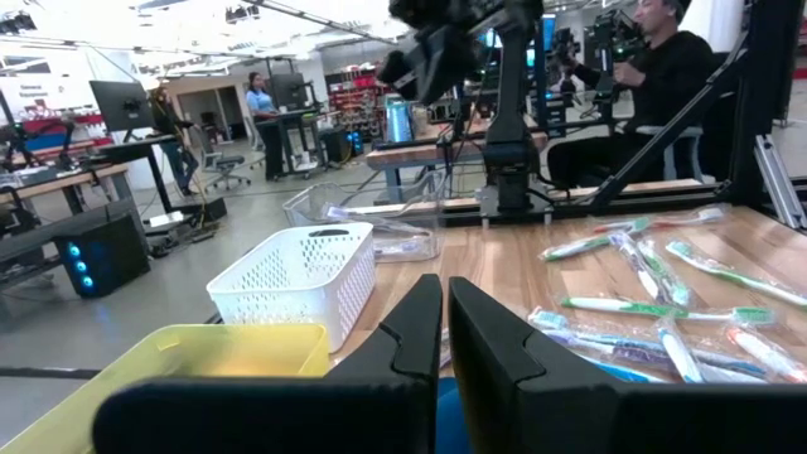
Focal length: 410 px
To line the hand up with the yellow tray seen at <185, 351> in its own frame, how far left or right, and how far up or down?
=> 23.9 cm left, 20.4 cm down.
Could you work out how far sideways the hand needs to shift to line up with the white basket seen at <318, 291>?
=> 10.2 cm left.
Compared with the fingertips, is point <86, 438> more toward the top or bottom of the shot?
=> Bottom.
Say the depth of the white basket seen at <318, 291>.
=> Roughly 41.8 cm.
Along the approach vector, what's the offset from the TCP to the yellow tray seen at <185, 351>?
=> Roughly 25.3 cm.
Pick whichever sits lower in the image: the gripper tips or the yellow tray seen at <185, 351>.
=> The yellow tray seen at <185, 351>.
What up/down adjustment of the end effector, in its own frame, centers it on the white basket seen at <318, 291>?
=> 14.6 cm down.
